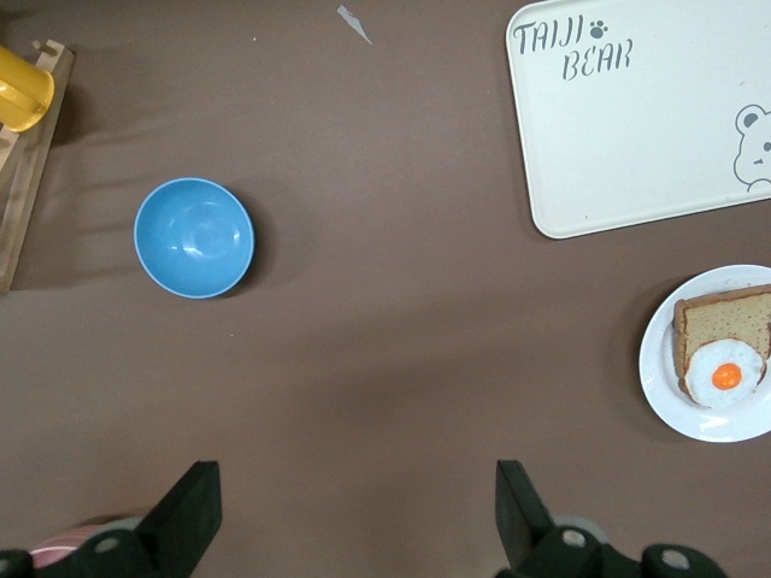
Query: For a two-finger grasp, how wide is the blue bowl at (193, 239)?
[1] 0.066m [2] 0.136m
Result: 2
